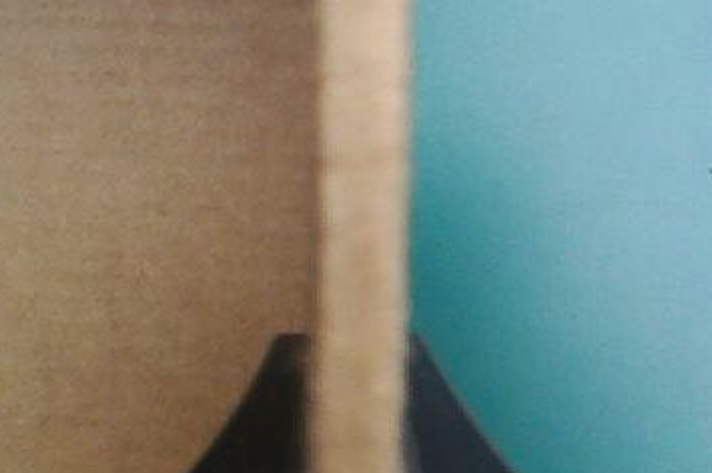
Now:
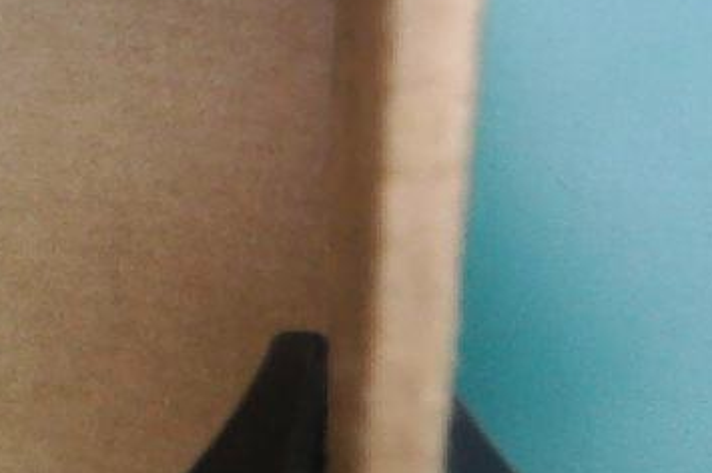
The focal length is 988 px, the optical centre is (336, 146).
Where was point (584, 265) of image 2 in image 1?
[489, 388]
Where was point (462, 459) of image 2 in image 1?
on the gripper
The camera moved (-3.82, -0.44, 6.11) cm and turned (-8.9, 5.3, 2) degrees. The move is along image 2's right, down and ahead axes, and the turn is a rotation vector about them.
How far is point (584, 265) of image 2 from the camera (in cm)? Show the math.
Match in image 1: (489, 388)
Lens distortion: small
Corrected for the turn = (489, 388) rotated by (8.9, -5.3, -2) degrees = (399, 225)
Parallax in x = 399 − 584 = -185 px
Pixels from centre = 399 − 336 = 63 px
Depth = (focal length × move right − pixels from centre × move ahead) ÷ parallax = (988 × (-3.82) − 63 × 6.11) ÷ (-185) = (-3774.16 − 384.93) ÷ (-185) = -4159.09 ÷ (-185) = 22.5 cm
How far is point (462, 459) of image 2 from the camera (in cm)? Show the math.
Match in image 1: it moves with the camera, so can't triangulate
Depth ≈ 9.0 cm
